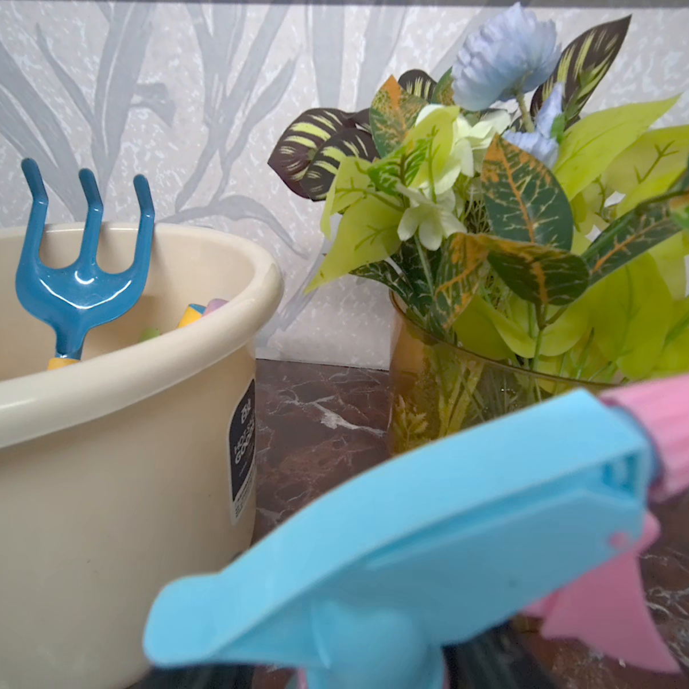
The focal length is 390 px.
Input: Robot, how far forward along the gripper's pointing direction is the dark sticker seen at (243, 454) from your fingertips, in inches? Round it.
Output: 4 in
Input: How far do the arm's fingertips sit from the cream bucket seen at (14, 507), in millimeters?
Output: 102 mm
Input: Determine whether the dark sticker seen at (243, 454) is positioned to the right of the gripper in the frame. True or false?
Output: false
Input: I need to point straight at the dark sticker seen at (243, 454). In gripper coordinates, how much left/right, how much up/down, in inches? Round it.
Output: left 2 in; down 2 in
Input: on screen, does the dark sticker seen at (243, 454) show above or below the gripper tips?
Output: above
